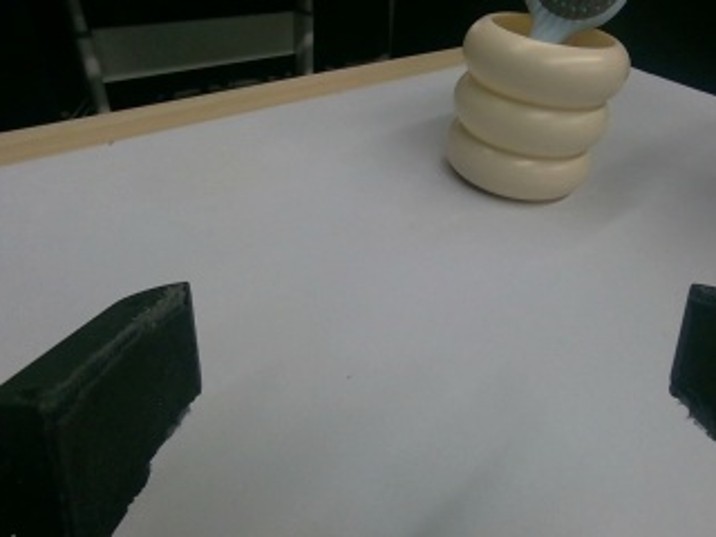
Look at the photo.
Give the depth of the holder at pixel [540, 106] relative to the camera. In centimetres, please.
That's 27.7 cm.
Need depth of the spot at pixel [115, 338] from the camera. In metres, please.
0.068 m or so.
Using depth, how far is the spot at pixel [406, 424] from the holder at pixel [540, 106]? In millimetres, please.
200 mm
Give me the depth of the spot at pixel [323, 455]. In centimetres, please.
Roughly 17.4 cm.
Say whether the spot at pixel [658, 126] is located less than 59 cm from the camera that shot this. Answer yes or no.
yes
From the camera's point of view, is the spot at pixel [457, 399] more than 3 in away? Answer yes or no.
yes
